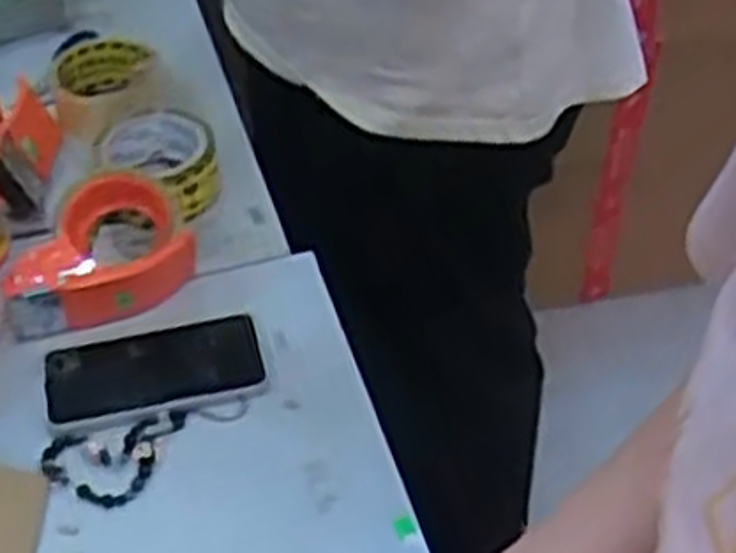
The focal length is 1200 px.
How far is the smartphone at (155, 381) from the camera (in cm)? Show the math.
Edge pixels: (44, 396), (262, 354)
True size across the view: about 15.8 cm
Size in the image = sqrt((262 - 44)^2 + (396 - 354)^2) = 222 px
Distance = focal length * true size / size in the image = 1200 * 15.8 / 222 = 85.4 cm
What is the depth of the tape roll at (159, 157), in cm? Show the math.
Edge pixels: (109, 128), (217, 197)
True size across the view: about 10.7 cm
Size in the image = sqrt((217 - 109)^2 + (197 - 128)^2) = 128 px
Distance = focal length * true size / size in the image = 1200 * 10.7 / 128 = 100.3 cm
